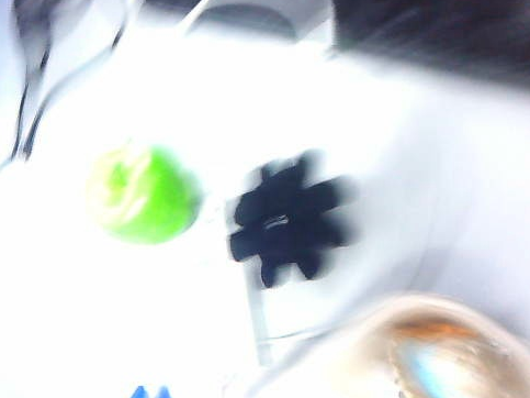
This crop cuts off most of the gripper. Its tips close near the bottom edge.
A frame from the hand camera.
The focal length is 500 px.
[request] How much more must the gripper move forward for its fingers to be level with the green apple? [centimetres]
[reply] 21.5
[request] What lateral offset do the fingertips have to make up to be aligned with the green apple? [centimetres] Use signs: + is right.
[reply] -3.2
